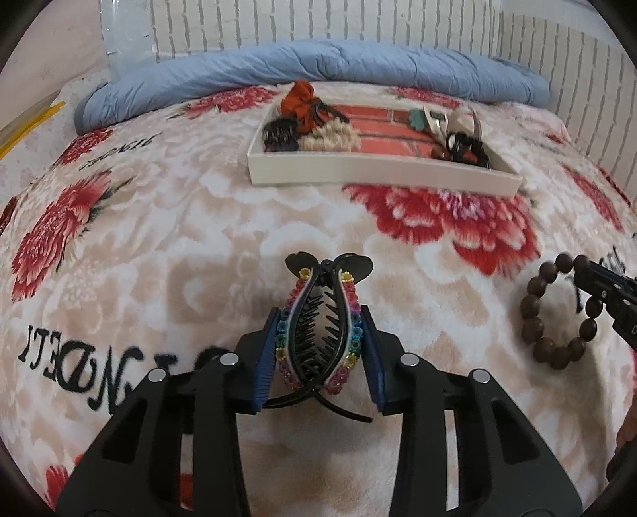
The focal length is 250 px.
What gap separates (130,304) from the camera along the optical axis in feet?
0.48

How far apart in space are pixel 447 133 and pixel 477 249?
0.23 m

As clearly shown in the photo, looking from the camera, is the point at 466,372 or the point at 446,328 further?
the point at 446,328

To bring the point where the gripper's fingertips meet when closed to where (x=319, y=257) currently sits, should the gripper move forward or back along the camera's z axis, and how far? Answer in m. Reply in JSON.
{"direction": "forward", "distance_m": 0.050}

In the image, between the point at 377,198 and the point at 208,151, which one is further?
the point at 208,151

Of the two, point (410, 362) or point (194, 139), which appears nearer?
point (410, 362)

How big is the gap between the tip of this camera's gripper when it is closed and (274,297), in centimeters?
4.0

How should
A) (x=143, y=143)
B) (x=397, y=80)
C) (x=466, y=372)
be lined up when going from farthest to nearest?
(x=397, y=80)
(x=143, y=143)
(x=466, y=372)

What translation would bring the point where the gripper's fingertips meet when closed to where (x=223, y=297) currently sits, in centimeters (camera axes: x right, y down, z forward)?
(-6.4, -0.5, 2.6)

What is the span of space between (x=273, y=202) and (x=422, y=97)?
63.8cm

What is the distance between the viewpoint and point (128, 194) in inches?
9.47

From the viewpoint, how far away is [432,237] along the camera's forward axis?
0.20 meters

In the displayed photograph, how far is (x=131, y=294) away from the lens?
15.1 cm

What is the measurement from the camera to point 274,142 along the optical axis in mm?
272

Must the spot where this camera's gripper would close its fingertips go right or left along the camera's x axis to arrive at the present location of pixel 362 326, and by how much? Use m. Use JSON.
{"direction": "right", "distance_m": 0.019}

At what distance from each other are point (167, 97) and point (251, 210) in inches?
27.71

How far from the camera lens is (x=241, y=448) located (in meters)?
0.09

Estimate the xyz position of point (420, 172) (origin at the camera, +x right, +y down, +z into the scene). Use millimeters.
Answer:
(104, -83, 226)

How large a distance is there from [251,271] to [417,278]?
12.0cm

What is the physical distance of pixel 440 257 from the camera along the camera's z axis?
183 millimetres

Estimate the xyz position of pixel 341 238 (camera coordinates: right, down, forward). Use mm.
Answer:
(18, -11, 193)

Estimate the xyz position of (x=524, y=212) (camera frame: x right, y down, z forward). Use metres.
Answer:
(0.271, -0.053, 0.236)

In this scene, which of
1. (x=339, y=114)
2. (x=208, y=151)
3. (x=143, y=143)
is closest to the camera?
(x=208, y=151)

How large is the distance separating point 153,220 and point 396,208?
0.782 ft

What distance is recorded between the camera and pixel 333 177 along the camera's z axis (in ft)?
0.76

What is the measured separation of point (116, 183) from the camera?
26.2 cm

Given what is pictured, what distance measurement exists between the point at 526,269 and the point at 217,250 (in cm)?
27.9
